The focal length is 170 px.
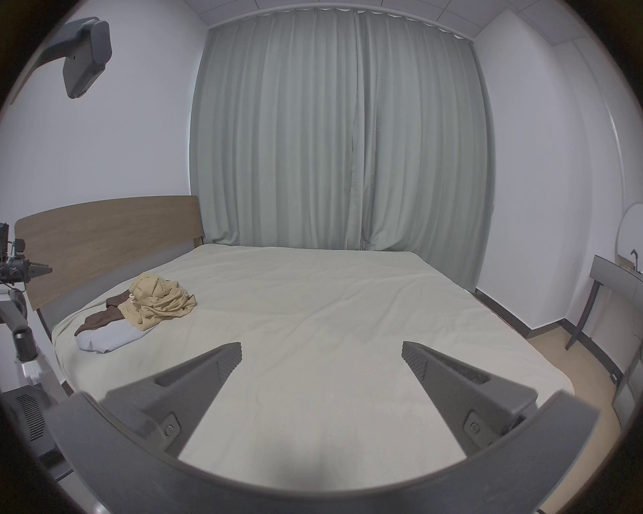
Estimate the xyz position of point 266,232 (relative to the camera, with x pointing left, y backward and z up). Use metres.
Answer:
(0.478, -1.480, 0.221)

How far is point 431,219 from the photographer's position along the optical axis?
132.4 cm

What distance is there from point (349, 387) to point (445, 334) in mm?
370

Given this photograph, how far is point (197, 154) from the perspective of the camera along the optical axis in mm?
1214

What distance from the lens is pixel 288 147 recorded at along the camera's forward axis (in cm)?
123.8

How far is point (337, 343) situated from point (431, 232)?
53.75 inches

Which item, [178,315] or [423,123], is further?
[423,123]

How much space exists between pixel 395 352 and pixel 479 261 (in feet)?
5.331

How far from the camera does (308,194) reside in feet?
4.463

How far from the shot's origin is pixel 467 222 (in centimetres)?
124.9

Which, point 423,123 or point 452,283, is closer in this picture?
point 452,283

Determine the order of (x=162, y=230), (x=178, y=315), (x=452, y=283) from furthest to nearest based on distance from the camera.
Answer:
(x=162, y=230)
(x=452, y=283)
(x=178, y=315)

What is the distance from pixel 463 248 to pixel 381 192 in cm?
93.5

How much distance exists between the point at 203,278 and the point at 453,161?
6.529 feet

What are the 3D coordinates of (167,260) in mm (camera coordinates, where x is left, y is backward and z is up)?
(1190, -1078, -23)

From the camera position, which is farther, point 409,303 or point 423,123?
point 423,123

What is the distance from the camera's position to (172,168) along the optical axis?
1091mm

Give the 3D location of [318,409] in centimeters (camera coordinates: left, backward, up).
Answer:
(0.4, -27.6, -30.1)

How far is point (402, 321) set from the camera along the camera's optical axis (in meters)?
0.544

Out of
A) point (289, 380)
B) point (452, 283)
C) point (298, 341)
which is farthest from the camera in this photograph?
point (452, 283)

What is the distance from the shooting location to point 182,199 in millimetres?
1189

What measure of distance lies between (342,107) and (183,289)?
5.360ft

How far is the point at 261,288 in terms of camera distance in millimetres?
760
